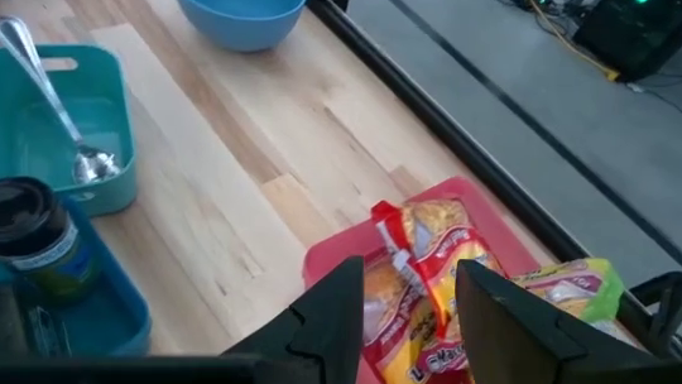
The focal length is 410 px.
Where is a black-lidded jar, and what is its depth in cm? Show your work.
Position in the image: (24, 230)
Edges: (11, 265), (59, 202)
Size in pixels = sqrt((59 - 11)^2 + (265 - 202)^2) = 79 px
Real size: about 4.6 cm
Distance from the camera = focal length * real size / size in pixels = 410 * 4.6 / 79 = 23.9 cm
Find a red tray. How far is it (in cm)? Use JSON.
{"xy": [358, 241], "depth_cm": 33.8}
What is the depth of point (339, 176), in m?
0.44
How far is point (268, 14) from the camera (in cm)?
52.2
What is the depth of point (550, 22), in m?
2.60
